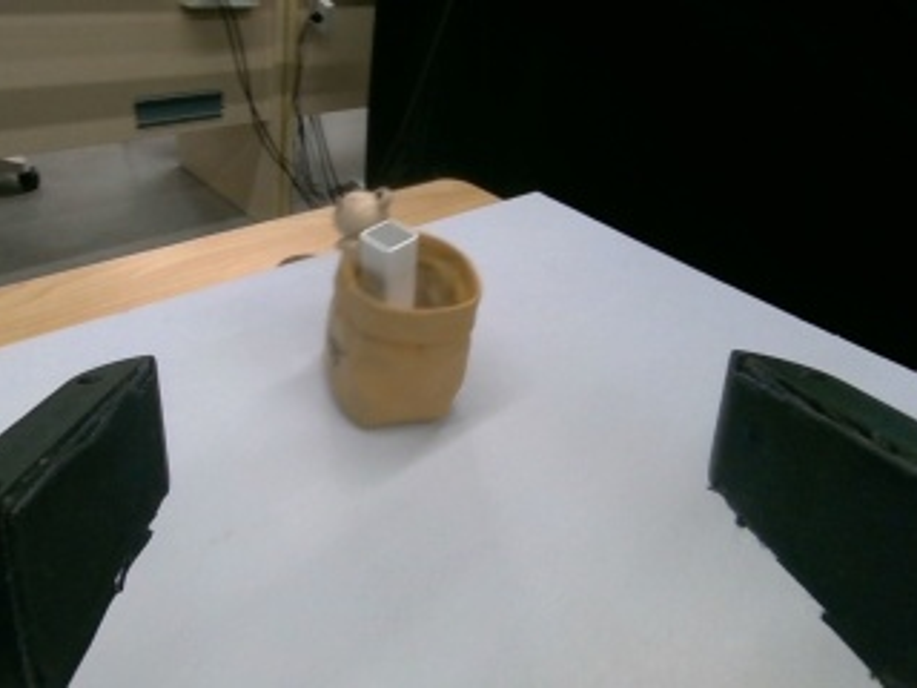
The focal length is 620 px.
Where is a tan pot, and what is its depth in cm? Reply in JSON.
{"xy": [396, 351], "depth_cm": 28.1}
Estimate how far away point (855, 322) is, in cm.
102.4
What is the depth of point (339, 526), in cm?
26.6
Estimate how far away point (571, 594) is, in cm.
25.0
